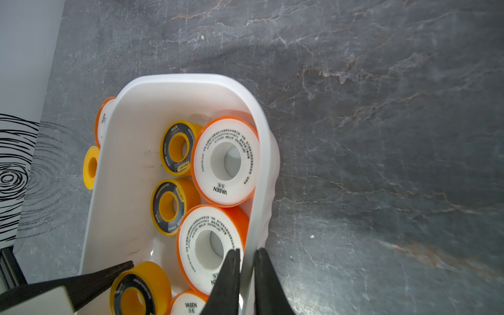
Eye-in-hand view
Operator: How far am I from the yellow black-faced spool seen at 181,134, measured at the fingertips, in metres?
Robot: 0.131
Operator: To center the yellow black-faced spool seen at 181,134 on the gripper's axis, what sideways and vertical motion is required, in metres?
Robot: 0.068 left, then 0.027 up
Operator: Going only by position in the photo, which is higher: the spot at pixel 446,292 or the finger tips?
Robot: the finger tips
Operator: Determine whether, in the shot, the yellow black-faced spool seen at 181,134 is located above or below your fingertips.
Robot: above
